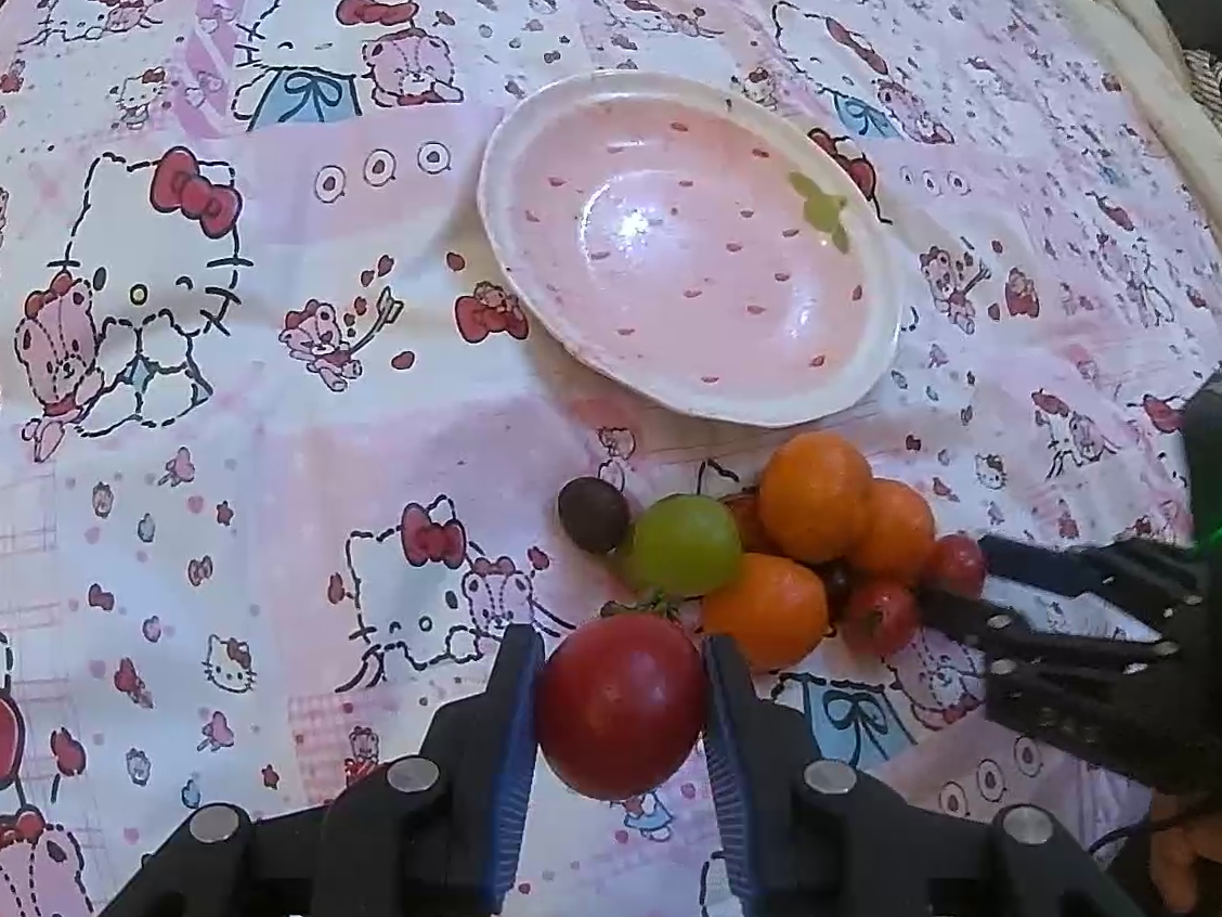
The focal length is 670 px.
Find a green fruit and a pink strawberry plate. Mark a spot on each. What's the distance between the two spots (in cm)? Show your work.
Green fruit: at (681, 551), depth ≈ 19.4 cm
Pink strawberry plate: at (670, 228), depth ≈ 29.6 cm
Gap in the image plane ≈ 13.9 cm
Depth gap = 29.6 - 19.4 = 10.2 cm
Total distance = √(gap in the image plane² + depth gap²) = √(13.9² + 10.2²) = 17.2 cm
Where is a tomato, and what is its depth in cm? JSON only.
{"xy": [622, 697], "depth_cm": 10.0}
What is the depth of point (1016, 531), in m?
0.28
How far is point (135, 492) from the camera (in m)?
0.17
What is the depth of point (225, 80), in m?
0.23
